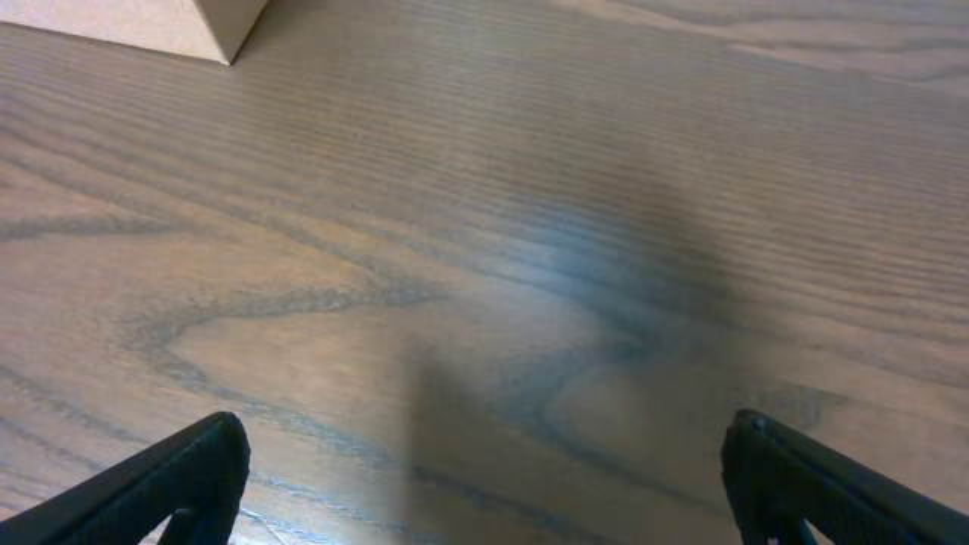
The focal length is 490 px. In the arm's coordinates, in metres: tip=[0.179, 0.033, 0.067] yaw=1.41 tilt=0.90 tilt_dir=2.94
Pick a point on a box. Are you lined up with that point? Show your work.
Box: pixel (183, 28)
Going straight down, the gripper lands at: (469, 479)
Gap right in the picture ≈ -0.134 m
Gap up in the picture ≈ 0.186 m
Picture right, in the arm's axes = (cos(yaw), sin(yaw)) = (cos(1.41), sin(1.41)) = (0.160, 0.987)
Picture up, in the arm's axes = (-sin(yaw), cos(yaw)) = (-0.987, 0.160)
Move = gap right × picture right + gap up × picture up = -0.134 × (0.160, 0.987) + 0.186 × (-0.987, 0.160) = (-0.205, -0.102) m
Goal = tip + move = (0.179, 0.033) + (-0.205, -0.102) = (-0.026, -0.069) m
Distance to move = √((-0.205)² + (-0.102)²) = 0.229 m
Lined up (within 0.02 m)? 0.229 ≥ 0.02, so no
